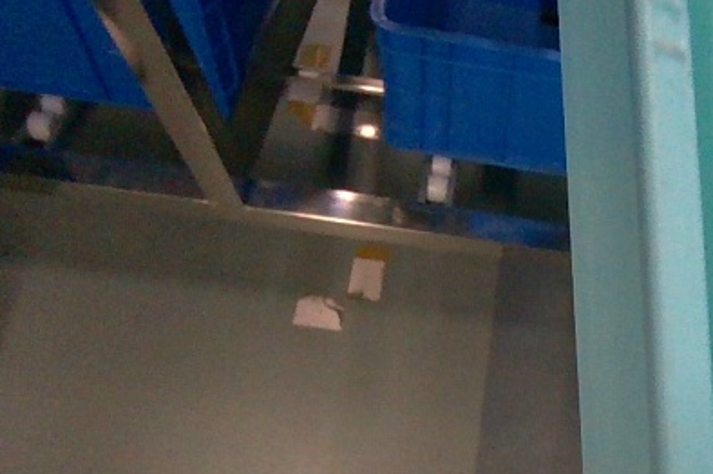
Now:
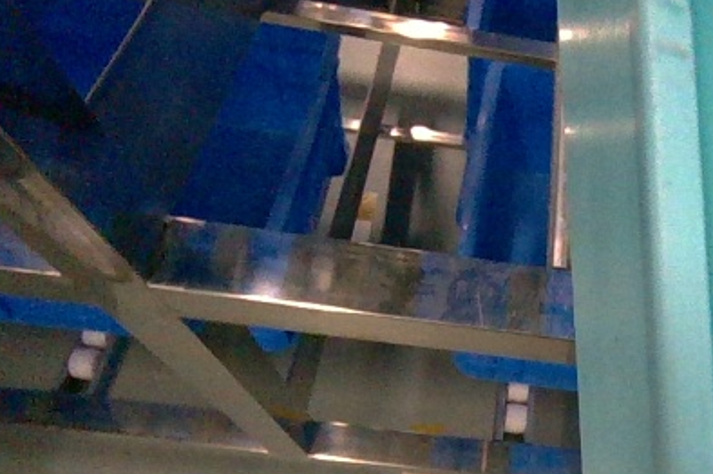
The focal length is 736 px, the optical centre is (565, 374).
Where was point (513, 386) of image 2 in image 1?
[437, 159]
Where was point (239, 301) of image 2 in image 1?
out of view
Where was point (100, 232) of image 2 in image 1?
out of view
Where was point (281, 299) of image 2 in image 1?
out of view
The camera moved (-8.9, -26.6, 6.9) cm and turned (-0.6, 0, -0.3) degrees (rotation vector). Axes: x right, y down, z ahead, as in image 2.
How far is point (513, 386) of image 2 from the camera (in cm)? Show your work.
Same point in image 1: (437, 159)
Lens distortion: small
Corrected for the turn = (437, 159) rotated by (0.6, 0, 0.3) degrees = (438, 150)
Parallax in y = 150 - 386 = -236 px
Pixels from centre = 150 - 374 = -224 px
Depth = (focal length * move down - pixels from centre * move ahead) / parallax = (736 * (-26.6) - (-224) * 6.9) / (-236) = (-19577.6 - (-1545.6)) / (-236) = -18032 / (-236) = 76.4 cm
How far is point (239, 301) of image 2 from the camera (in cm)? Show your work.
Same point in image 1: out of view, so can't triangulate
Depth: about 33.7 cm
